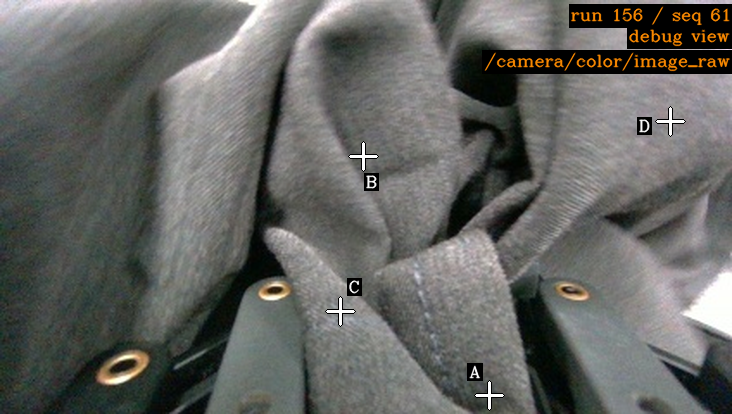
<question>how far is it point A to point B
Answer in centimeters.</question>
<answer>5.5 cm</answer>
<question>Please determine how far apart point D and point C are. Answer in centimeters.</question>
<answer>7.8 cm</answer>
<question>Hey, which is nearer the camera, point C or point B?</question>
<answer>Point C</answer>
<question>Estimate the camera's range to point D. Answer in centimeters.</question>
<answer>7.7 cm</answer>
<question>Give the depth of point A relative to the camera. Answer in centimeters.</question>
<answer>6.0 cm</answer>
